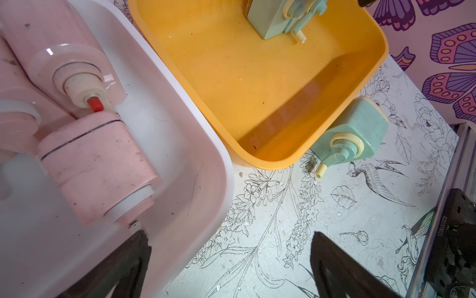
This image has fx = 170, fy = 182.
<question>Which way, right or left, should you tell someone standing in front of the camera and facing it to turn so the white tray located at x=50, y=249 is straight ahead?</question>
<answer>Right</answer>
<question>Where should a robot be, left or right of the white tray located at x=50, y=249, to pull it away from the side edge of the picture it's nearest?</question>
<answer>Right</answer>
